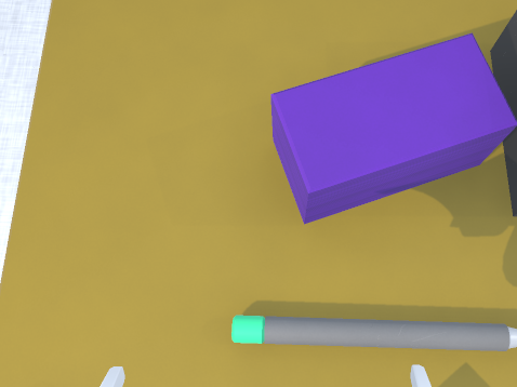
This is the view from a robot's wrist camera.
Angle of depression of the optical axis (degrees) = 71
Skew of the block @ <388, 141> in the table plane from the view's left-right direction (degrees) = 18
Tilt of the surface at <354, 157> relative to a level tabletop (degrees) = 0
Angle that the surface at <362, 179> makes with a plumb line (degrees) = 1
